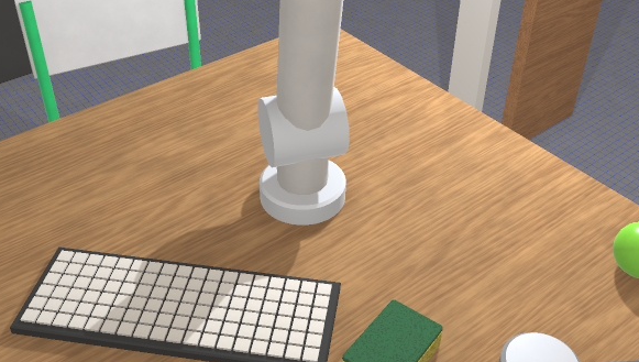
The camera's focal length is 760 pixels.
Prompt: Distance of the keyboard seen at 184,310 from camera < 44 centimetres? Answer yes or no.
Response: No

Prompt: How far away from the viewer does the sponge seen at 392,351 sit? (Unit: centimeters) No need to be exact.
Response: 81 centimetres

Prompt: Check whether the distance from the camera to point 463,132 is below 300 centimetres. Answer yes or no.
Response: Yes

